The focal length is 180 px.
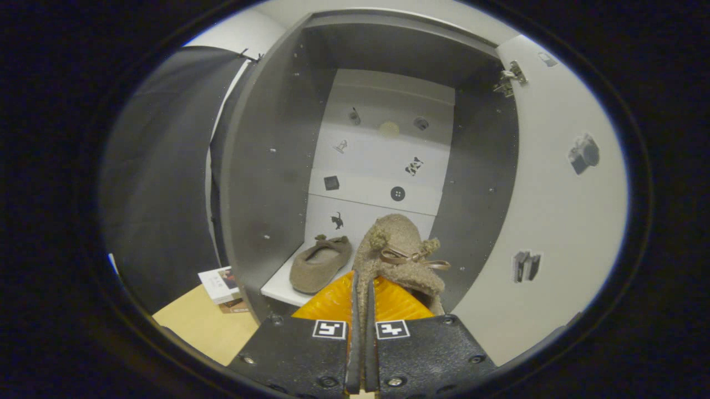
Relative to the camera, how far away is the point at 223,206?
174 mm

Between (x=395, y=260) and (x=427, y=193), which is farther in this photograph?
(x=427, y=193)

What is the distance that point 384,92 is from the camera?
38.8 cm

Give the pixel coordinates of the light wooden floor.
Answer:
(193, 327)

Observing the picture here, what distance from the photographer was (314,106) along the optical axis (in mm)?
340

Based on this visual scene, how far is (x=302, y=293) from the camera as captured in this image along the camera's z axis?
266 mm

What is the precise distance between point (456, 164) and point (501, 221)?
0.722 ft

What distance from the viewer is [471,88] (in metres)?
0.264

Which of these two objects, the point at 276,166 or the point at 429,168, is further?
the point at 429,168

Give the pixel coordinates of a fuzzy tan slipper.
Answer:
(396, 252)

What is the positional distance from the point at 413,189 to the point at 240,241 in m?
0.388

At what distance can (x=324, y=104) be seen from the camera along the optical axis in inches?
15.34

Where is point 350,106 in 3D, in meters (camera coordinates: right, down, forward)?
(-0.025, -0.285, 0.402)

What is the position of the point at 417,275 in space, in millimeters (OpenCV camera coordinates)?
(46, 69, 127)

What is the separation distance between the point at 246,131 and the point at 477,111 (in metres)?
0.409

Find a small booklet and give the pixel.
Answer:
(219, 283)

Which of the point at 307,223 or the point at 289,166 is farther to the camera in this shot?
the point at 307,223

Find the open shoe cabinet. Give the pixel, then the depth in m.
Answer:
(266, 166), 0.243 m

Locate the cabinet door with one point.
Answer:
(548, 210)

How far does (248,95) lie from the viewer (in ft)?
0.484

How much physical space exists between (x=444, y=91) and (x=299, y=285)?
2.081 feet

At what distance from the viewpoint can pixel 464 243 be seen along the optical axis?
273mm
